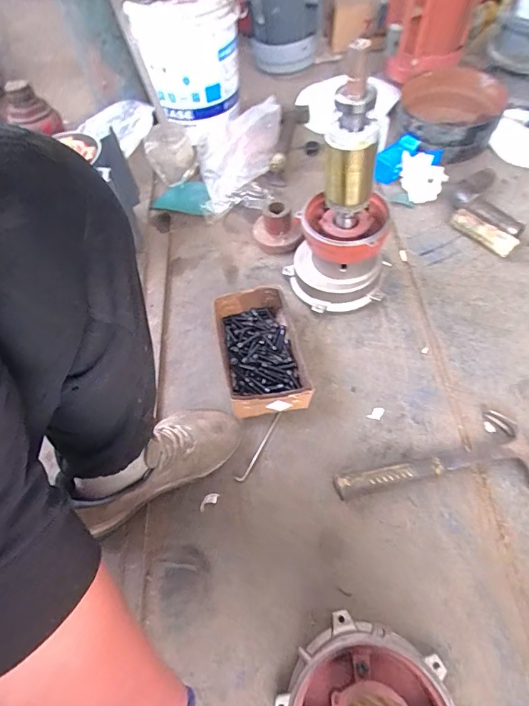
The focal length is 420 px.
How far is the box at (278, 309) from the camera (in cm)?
78.1
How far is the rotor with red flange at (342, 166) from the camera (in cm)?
67.6
